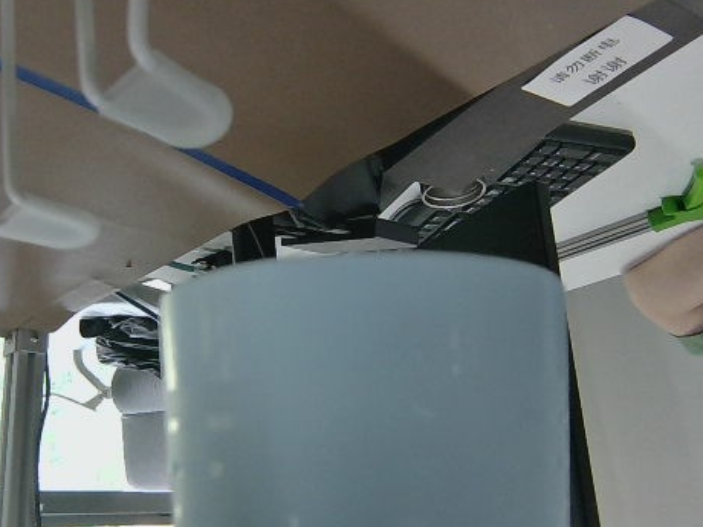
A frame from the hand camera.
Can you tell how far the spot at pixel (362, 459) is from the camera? Close to 11.5 cm.
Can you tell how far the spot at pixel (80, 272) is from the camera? Close to 59.2 cm.
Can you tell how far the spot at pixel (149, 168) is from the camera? Close to 45.1 cm.
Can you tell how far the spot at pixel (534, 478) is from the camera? Close to 12.5 cm.
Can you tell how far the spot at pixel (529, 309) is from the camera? Close to 13.0 cm.
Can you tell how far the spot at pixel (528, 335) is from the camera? Close to 12.9 cm.
